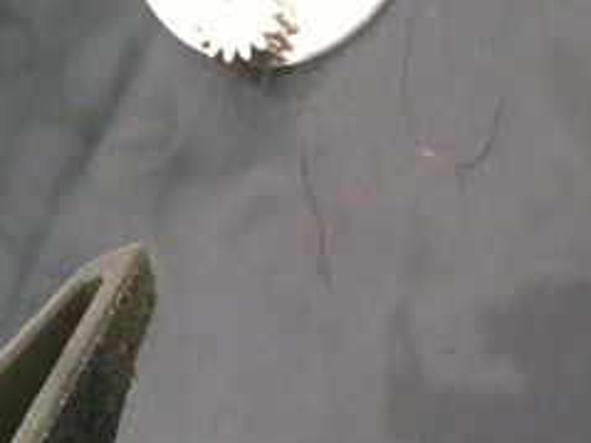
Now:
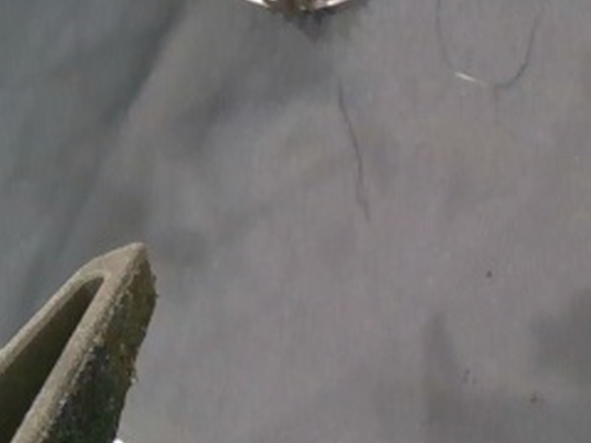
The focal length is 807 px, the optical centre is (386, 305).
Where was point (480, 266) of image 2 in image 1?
[440, 342]
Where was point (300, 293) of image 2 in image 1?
[258, 361]
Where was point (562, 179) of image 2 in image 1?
[522, 261]
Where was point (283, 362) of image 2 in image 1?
[239, 429]
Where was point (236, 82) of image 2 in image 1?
[196, 144]
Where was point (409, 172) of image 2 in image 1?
[370, 245]
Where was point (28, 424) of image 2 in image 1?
on the gripper
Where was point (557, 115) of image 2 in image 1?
[519, 197]
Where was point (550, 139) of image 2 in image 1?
[511, 221]
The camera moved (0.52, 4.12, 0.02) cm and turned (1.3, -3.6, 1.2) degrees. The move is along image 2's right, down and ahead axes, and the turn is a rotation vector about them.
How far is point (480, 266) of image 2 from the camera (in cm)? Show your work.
In image 1: (440, 342)
Lens distortion: small
Corrected for the turn = (440, 342) rotated by (-1.3, 3.6, -1.2) degrees = (492, 359)
Parallax in y = 359 − 266 = 93 px
Pixels from centre = 359 − 305 = 54 px
Depth = (focal length × move down − pixels from centre × move ahead) / parallax = (807 × 4.12 − 54 × 0.02) / 93 = (3324.84 − 1.08) / 93 = 3323.76 / 93 = 35.7 cm
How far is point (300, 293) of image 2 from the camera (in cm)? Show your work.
In image 1: (258, 361)
Lens distortion: small
Corrected for the turn = (258, 361) rotated by (-1.3, 3.6, -1.2) degrees = (311, 381)
Parallax in y = 381 − 293 = 88 px
Pixels from centre = 381 − 305 = 76 px
Depth = (focal length × move down − pixels from centre × move ahead) / parallax = (807 × 4.12 − 76 × 0.02) / 88 = (3324.84 − 1.52) / 88 = 3323.32 / 88 = 37.8 cm
